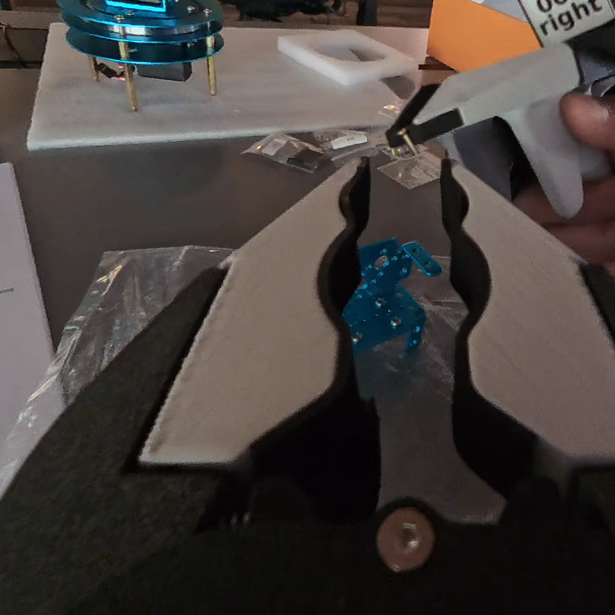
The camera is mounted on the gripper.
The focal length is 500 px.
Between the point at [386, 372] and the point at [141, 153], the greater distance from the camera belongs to the point at [141, 153].
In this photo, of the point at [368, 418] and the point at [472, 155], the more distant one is the point at [368, 418].
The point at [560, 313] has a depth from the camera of 7.9 cm.
